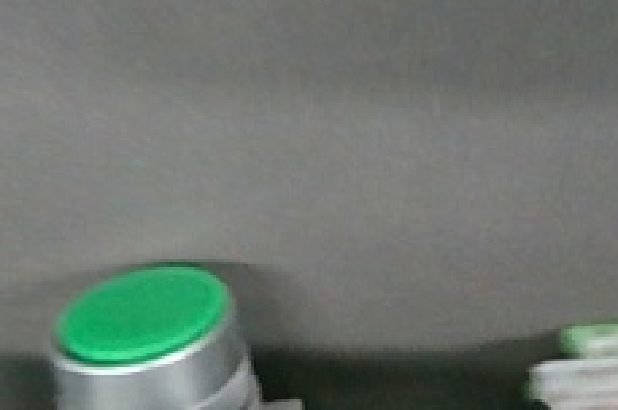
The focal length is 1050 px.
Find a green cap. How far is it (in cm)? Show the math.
Location: (141, 314)
Opposite edges: (61, 342), (225, 288)
Span in the image = sqrt((225 - 61)^2 + (342 - 288)^2) = 173 px
Actual span ≈ 2.4 cm
Depth = focal length * actual span / span in the image = 1050 * 2.4 / 173 = 14.6 cm
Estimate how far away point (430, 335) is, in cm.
15.9
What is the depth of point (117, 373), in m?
0.136
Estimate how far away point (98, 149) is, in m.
0.153
